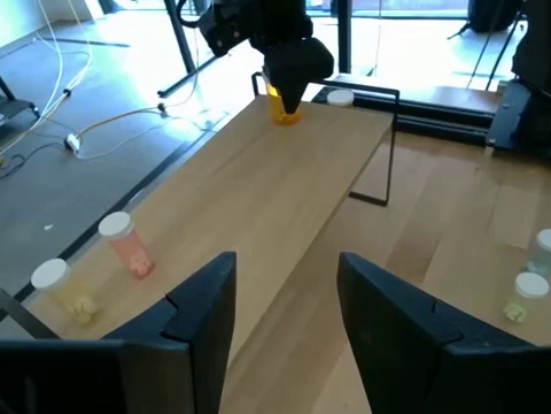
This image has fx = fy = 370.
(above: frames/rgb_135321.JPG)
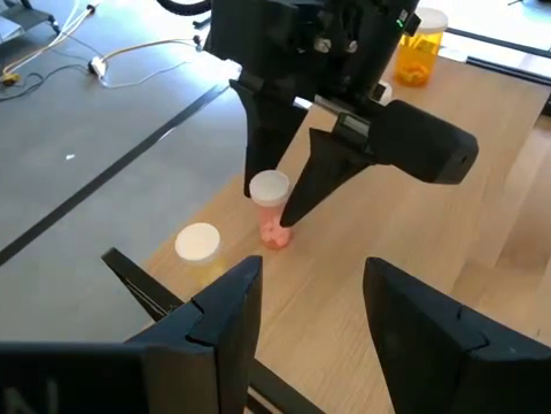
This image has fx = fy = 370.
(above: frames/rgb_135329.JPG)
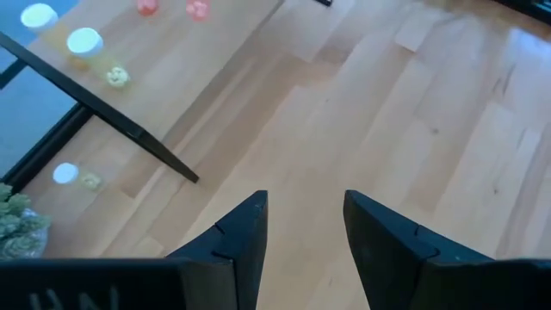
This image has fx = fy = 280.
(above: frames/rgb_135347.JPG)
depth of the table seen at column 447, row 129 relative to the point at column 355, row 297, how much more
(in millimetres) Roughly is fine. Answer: 82
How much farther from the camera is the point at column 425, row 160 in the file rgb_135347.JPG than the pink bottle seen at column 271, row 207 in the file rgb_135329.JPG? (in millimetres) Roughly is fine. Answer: 181
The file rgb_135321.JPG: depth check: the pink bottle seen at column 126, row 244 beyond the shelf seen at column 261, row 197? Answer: no
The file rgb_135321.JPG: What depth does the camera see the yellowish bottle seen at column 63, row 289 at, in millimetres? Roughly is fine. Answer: 273
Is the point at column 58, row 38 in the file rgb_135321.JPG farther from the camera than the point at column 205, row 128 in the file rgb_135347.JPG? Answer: yes
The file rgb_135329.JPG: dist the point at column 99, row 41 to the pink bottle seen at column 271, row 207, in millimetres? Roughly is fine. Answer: 3241
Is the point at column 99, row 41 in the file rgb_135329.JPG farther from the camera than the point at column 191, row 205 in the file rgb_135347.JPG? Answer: yes
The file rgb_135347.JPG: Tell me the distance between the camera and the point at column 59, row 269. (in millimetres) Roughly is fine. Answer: 35
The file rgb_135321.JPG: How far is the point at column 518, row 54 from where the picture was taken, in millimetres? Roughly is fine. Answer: 524
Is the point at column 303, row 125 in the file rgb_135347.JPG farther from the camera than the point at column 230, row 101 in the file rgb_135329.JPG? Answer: no
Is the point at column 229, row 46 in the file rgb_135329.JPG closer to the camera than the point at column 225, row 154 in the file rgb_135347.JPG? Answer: yes
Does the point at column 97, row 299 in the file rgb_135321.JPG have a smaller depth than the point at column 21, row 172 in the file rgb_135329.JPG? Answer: yes
